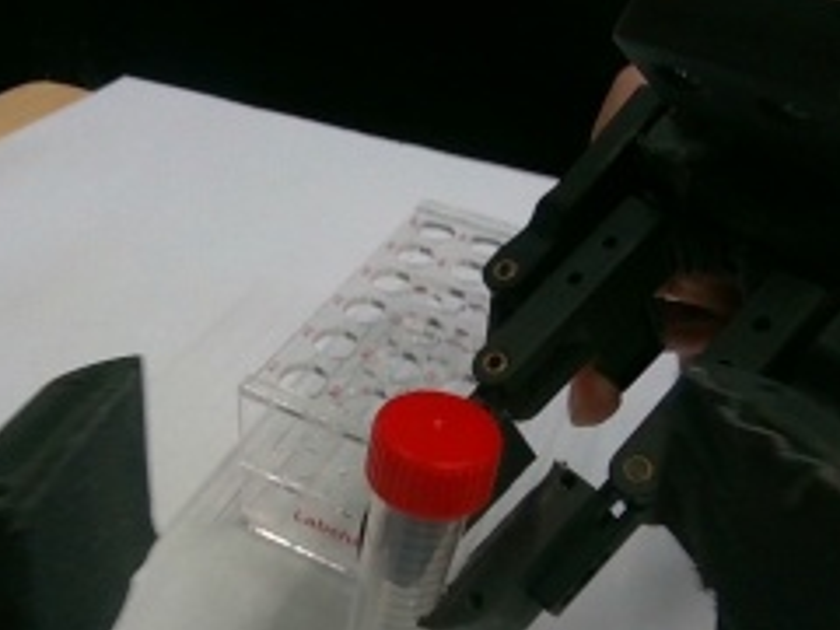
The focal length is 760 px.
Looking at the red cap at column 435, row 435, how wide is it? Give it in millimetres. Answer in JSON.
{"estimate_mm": 20}
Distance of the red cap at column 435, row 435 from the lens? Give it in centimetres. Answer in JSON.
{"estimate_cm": 12.0}
